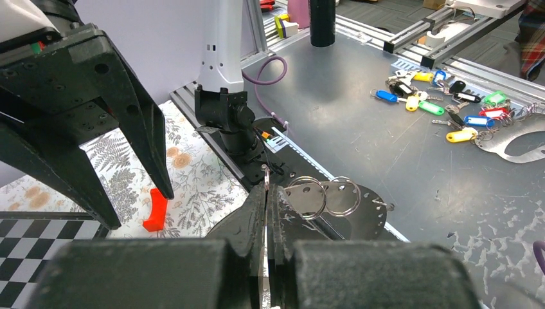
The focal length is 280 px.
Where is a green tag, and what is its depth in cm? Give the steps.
Position in the image: (428, 106)
Edge pixels: (419, 103), (443, 113)
Apparent size = √((443 − 419)² + (113 − 103)²) = 26 px
Real size ≈ 4.9 cm
Distance from the camera = focal length × real size / apparent size = 280 × 4.9 / 26 = 52.8 cm
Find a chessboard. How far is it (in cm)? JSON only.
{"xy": [35, 232], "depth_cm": 48.9}
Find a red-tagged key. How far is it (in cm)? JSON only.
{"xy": [496, 112], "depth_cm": 51.5}
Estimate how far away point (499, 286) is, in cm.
34.1
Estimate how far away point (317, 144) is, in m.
0.543
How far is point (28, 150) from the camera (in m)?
0.164
